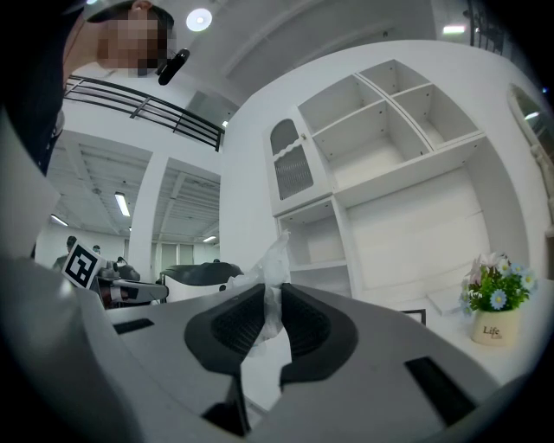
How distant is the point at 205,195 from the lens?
271.1 cm

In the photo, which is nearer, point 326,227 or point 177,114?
point 326,227

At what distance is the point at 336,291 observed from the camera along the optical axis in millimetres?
610

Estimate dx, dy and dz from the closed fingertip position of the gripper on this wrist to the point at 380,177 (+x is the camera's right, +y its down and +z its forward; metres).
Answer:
(0.372, -0.201, 0.271)

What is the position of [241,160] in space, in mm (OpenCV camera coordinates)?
(-427, -733, 1501)

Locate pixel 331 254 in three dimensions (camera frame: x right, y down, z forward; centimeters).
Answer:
(29.9, 19.2, 67.4)

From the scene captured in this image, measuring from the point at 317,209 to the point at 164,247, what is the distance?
7355 millimetres

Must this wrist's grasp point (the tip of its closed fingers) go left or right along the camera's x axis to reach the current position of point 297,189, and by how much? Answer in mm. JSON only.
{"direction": "right", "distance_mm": 99}

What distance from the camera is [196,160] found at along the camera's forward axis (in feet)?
5.425

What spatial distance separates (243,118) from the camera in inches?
70.11

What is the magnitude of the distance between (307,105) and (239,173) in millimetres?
1068

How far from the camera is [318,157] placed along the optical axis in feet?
1.691

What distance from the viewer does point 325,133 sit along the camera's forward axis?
1.798 feet

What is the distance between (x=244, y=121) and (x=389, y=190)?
2.124 m

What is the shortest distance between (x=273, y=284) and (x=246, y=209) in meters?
1.210

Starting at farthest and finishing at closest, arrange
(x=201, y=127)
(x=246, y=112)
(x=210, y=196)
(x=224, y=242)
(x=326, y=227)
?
(x=210, y=196) → (x=201, y=127) → (x=246, y=112) → (x=224, y=242) → (x=326, y=227)

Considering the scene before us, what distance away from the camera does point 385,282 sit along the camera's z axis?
46.7cm

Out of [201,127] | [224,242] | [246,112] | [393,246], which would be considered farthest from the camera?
[201,127]

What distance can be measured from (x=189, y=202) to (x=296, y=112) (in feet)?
10.490

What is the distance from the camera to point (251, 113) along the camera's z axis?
1629 mm

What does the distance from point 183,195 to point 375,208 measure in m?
3.268

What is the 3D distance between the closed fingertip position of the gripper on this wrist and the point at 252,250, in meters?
1.048

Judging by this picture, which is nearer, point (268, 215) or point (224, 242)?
point (268, 215)

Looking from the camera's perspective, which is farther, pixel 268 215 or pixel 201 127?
pixel 201 127

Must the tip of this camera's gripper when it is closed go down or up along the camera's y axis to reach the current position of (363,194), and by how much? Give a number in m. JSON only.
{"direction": "up", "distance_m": 0.163}

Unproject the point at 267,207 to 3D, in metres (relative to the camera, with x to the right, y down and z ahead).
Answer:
(-0.071, -0.104, 1.056)

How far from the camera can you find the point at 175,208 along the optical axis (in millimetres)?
2940
